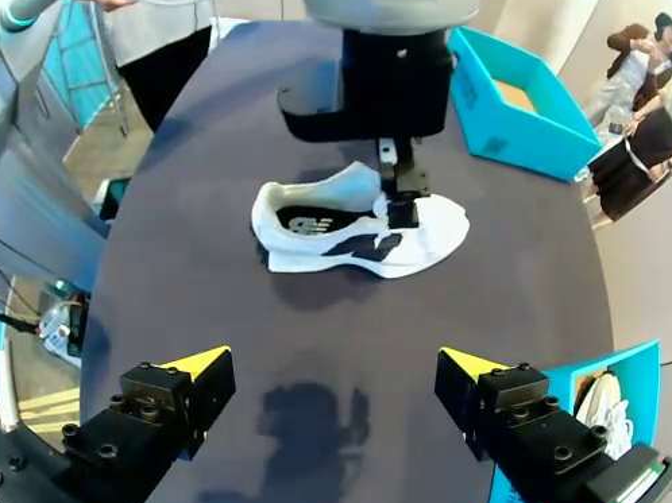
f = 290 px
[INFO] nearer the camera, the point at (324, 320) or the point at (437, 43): the point at (437, 43)
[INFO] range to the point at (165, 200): 410 mm
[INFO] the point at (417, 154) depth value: 477 mm
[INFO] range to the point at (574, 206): 472 mm
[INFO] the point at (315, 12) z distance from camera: 103 mm
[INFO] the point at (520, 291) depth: 386 mm
